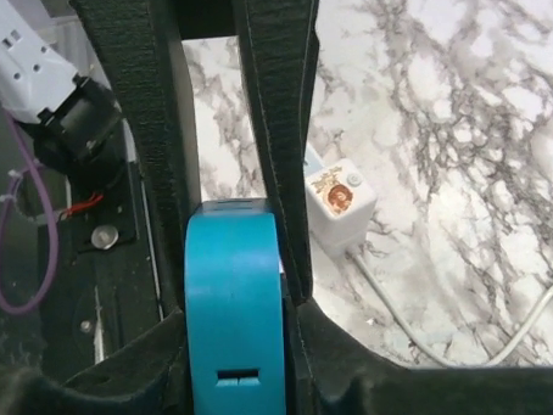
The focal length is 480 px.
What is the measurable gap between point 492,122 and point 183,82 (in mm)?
568

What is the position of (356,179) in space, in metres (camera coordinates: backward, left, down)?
(-0.455, -0.075, -0.026)

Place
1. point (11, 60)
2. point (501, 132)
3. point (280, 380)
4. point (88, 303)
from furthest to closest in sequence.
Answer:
point (501, 132) > point (88, 303) > point (11, 60) > point (280, 380)

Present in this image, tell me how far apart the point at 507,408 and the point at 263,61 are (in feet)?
0.225

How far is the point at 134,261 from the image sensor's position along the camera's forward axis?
1.722 ft

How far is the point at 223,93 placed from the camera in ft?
2.081

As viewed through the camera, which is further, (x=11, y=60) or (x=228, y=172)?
(x=228, y=172)

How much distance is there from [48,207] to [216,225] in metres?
0.488

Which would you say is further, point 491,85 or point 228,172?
point 491,85

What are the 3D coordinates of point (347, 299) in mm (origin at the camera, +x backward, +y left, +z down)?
(-491, -73, 96)

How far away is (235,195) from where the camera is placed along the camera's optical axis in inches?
21.86

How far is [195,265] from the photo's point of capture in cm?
8.1

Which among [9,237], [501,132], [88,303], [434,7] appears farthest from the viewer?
[434,7]

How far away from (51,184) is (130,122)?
551 millimetres

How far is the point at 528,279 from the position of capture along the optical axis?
0.491 m

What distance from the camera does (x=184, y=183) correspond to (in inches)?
3.75

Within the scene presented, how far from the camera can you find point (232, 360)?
0.078 meters

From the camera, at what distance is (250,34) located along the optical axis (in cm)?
8.3

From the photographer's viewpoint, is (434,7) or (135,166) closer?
(135,166)

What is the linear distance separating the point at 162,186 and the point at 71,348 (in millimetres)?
456

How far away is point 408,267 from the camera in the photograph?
1.655ft

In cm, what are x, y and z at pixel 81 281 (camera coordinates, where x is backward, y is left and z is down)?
(-51.5, 21.3, 8.1)
